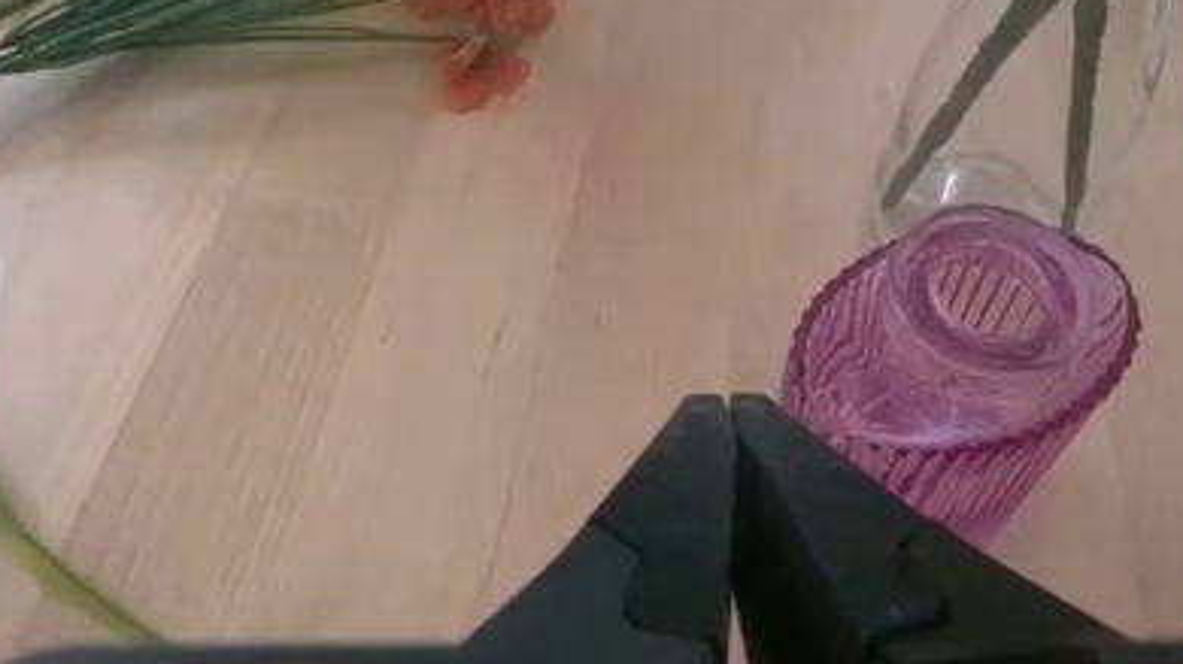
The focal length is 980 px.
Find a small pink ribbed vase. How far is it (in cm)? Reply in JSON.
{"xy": [957, 362], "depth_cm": 15.9}
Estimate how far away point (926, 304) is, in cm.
16.4
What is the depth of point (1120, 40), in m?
0.216
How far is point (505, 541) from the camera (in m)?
0.215
